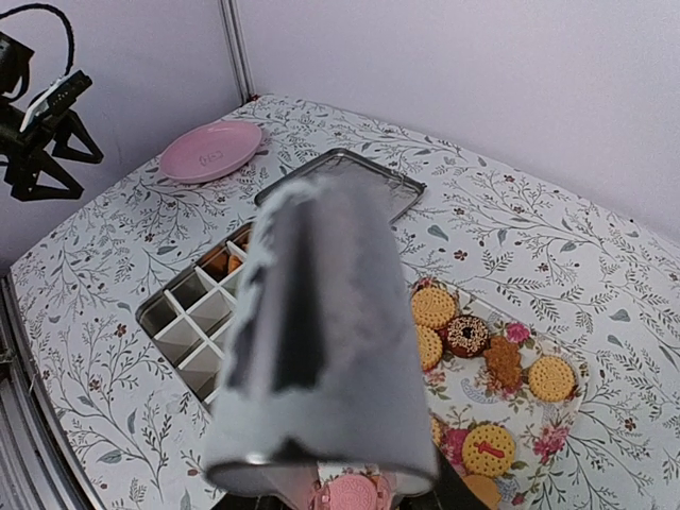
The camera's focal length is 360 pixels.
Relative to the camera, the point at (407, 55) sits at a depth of 547 millimeters.
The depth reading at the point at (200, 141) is 661 millimeters.
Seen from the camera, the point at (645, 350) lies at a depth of 299 millimeters.
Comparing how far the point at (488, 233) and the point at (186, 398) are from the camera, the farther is the point at (488, 233).
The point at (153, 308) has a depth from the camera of 342 millimeters.
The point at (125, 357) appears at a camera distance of 355 millimeters.
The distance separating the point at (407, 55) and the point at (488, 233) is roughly 335 millimeters.
